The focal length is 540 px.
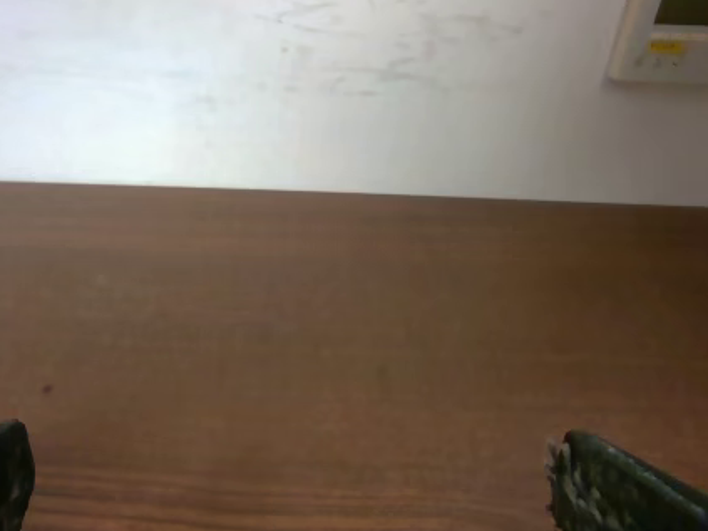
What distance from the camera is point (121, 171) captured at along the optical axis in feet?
1.944

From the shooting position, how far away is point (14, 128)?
21.84 inches

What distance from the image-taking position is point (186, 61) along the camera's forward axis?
0.540 meters

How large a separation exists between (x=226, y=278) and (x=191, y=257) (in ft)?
0.167

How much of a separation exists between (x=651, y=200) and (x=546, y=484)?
48.6cm

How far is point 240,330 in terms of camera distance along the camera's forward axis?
39.5 centimetres

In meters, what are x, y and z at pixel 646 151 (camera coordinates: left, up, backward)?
(-0.329, 0.129, -0.645)

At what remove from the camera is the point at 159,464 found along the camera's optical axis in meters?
0.287

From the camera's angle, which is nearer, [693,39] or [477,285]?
[477,285]

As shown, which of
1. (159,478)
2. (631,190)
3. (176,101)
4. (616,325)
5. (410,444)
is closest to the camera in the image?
(159,478)

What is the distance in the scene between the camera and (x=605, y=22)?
566mm

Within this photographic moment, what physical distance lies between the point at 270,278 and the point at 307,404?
0.146m

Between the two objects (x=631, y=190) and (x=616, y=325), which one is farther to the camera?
(x=631, y=190)

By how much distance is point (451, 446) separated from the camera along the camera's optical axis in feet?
1.064

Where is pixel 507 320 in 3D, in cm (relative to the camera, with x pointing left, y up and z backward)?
(-11.9, -4.3, -44.2)

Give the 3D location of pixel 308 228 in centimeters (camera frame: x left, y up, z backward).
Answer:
(4.6, 3.7, -54.4)

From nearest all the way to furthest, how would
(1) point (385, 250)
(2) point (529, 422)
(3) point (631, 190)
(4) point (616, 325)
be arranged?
(2) point (529, 422)
(4) point (616, 325)
(1) point (385, 250)
(3) point (631, 190)

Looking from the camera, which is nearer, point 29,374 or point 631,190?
point 29,374

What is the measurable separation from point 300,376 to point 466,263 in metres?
0.218

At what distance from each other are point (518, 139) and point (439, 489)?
438mm

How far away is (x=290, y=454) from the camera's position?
305mm

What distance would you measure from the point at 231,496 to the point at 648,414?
266 millimetres

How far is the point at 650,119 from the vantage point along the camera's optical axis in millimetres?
625
